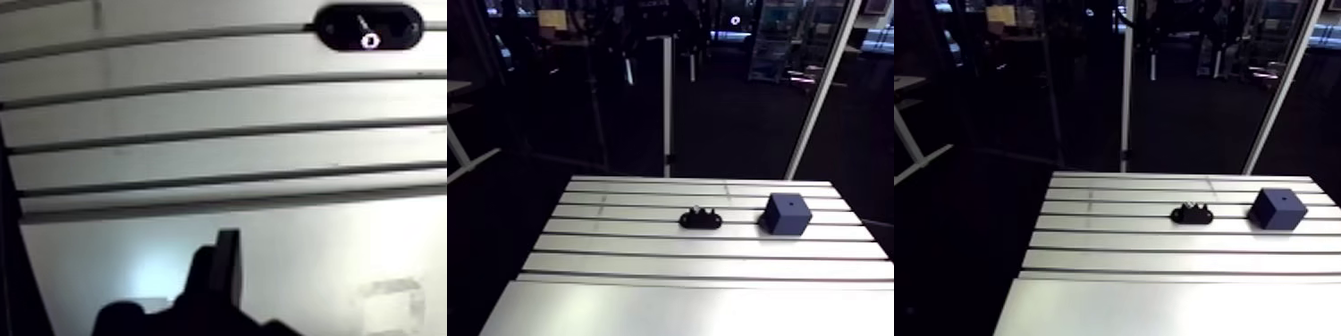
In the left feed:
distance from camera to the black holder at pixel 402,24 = 0.46 m.
